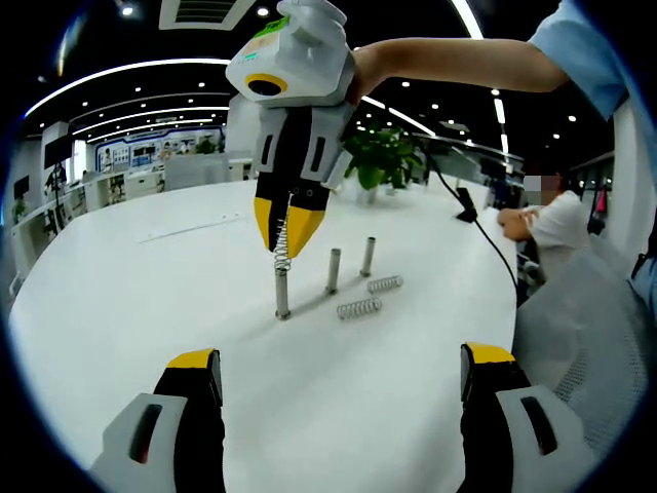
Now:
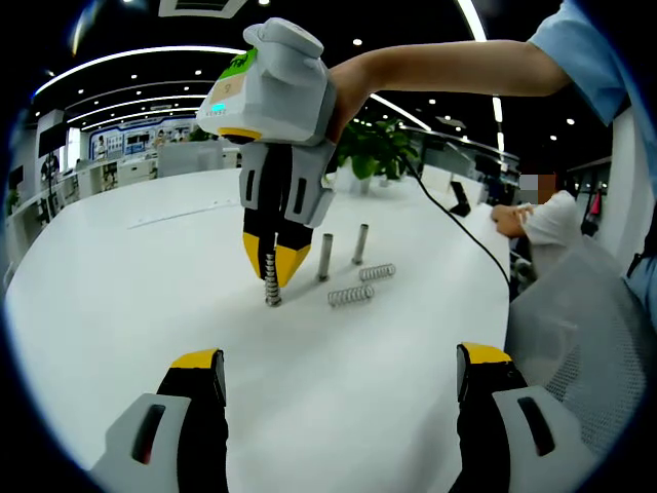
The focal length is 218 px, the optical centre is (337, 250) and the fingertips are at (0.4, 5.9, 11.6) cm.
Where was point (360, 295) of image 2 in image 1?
[368, 308]
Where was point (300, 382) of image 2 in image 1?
[308, 393]
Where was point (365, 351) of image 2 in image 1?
[374, 362]
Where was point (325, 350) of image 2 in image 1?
[334, 362]
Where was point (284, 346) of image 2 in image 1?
[294, 359]
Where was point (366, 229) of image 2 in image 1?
[374, 242]
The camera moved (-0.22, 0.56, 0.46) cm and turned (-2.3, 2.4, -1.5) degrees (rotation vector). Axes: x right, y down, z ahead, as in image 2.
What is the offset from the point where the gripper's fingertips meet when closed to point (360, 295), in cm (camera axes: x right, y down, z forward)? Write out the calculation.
Same point in image 1: (368, 308)
Lens distortion: small
Corrected for the turn = (368, 308) rotated by (2.3, -2.4, 1.5) degrees = (357, 299)
Disparity in y = 299 - 295 = 4 px, too small to triangulate
Depth by eye ≈ 24.5 cm
Right of the camera ≈ 2.7 cm
Down from the camera ≈ 5.2 cm
From the fingertips = (right, down, depth) - fingertips = (2.7, 5.2, 24.5) - (0.4, 5.9, 11.6) = (2.3, -0.7, 12.9) cm
Is that point where the fingertips would close? no
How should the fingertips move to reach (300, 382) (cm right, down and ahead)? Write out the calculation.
Same point in image 1: (308, 393)
Lens distortion: too large to triangulate
Depth by eye ≈ 14.4 cm
Right of the camera ≈ -2.8 cm
Down from the camera ≈ 10.2 cm
From the fingertips = (right, down, depth) - fingertips = (-2.8, 10.2, 14.4) - (0.4, 5.9, 11.6) = (-3.2, 4.3, 2.8) cm
Is that point where the fingertips would close? no
